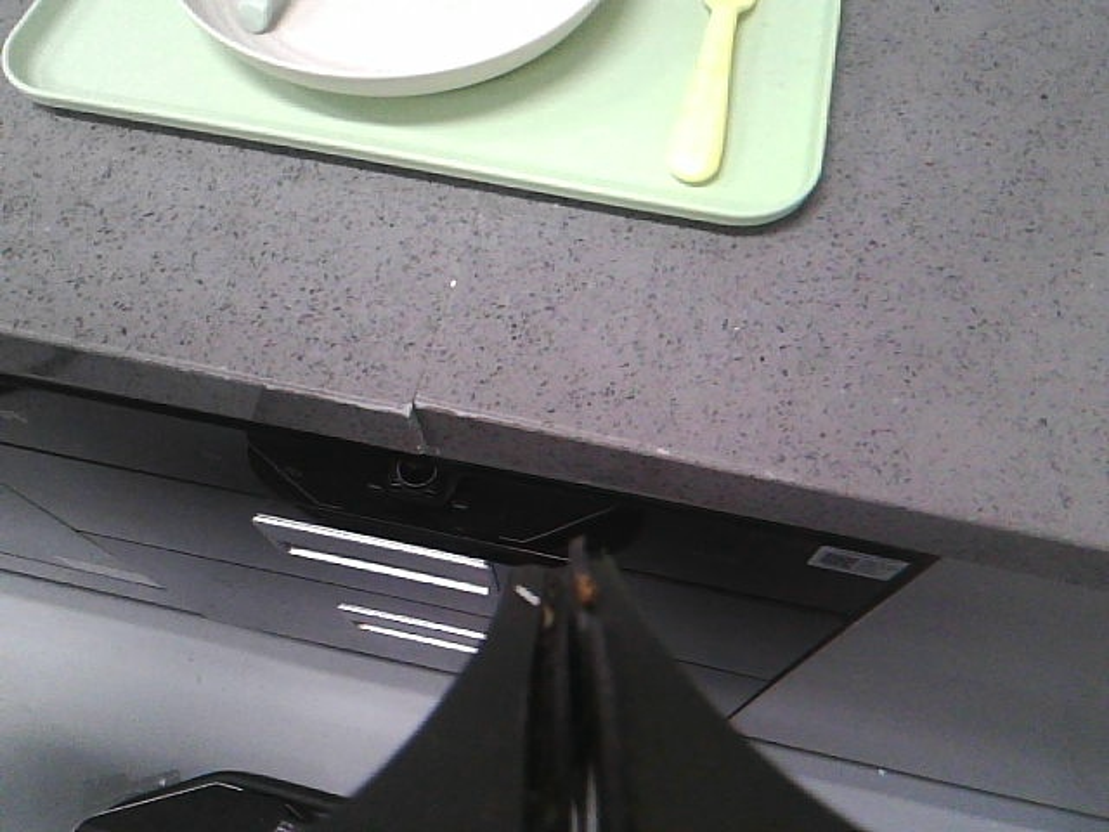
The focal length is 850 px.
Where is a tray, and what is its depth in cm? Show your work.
Location: (576, 125)
Edge pixels: (87, 112), (827, 112)
Apparent span = 827 − 87 = 740 px
True span ≈ 33.3 cm
Distance from the camera = focal length × true span / apparent span = 850 × 33.3 / 740 = 38.2 cm
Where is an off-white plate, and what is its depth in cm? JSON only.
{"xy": [364, 47], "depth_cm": 41.1}
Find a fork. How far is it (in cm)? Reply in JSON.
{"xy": [695, 156], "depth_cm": 37.3}
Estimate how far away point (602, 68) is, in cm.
40.3
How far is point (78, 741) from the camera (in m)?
1.06
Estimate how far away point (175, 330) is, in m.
0.34
